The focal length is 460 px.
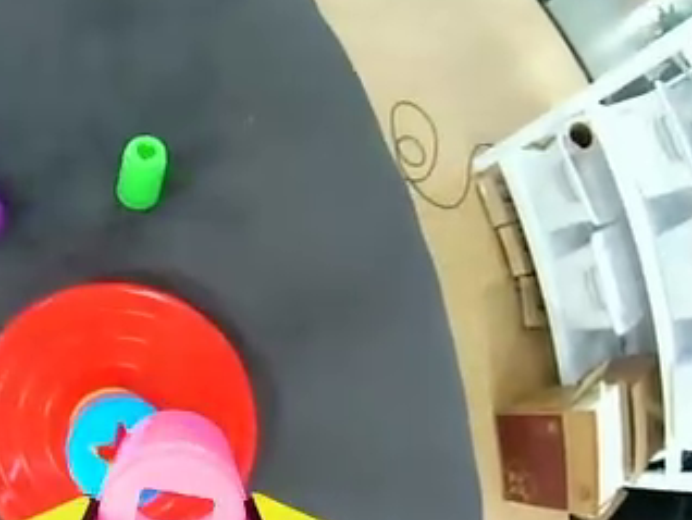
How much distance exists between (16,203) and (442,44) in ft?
6.13

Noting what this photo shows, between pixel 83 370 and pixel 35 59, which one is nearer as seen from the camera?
pixel 83 370

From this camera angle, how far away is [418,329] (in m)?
0.35

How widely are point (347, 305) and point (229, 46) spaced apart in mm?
226

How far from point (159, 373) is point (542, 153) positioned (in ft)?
5.21

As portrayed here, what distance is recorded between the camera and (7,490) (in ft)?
0.57

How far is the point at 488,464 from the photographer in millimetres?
1335

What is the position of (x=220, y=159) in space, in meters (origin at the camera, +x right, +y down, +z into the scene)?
(-0.084, -0.071, 0.310)

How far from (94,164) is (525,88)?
2152mm

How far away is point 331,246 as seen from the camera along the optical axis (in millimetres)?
333

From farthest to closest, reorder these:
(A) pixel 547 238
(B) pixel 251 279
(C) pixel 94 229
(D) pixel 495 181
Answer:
(D) pixel 495 181
(A) pixel 547 238
(B) pixel 251 279
(C) pixel 94 229

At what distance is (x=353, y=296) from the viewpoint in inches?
13.01

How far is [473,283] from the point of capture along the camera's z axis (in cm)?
145.1

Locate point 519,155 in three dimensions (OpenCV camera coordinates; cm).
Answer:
(62.5, -37.2, 151.3)

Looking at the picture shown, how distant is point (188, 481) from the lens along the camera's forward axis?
8.7 cm

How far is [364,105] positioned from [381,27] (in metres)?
1.45

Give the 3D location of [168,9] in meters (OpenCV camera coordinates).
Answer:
(-0.127, -0.218, 0.329)

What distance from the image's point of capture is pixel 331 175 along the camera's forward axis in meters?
0.35

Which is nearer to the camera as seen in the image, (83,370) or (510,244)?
(83,370)

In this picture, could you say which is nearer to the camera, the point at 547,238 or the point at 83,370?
the point at 83,370

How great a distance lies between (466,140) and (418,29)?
0.52m

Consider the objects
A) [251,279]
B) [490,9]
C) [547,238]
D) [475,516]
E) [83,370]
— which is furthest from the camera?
[490,9]

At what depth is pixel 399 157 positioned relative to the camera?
143.9 cm
